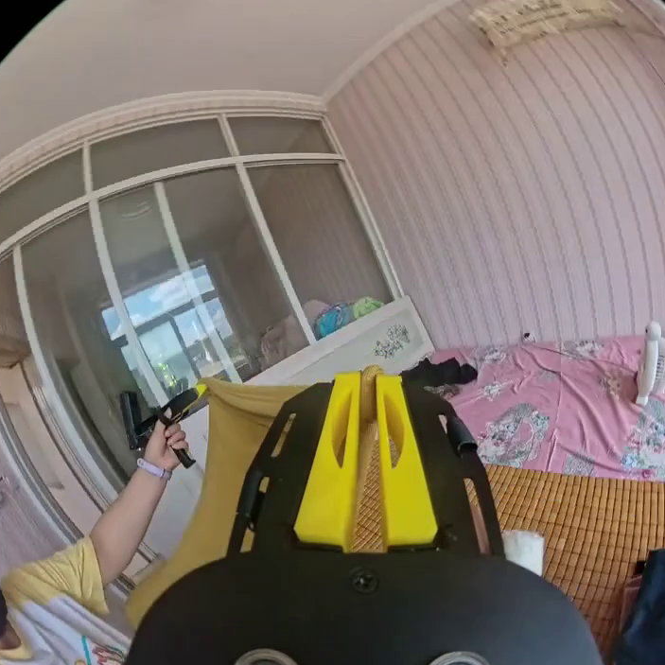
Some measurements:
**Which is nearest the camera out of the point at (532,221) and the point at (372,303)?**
the point at (532,221)

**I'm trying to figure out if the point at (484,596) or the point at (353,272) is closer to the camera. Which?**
the point at (484,596)

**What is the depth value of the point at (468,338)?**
2.02 meters

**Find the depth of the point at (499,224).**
1.53 meters

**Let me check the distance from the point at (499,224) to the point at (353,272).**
1.23 meters

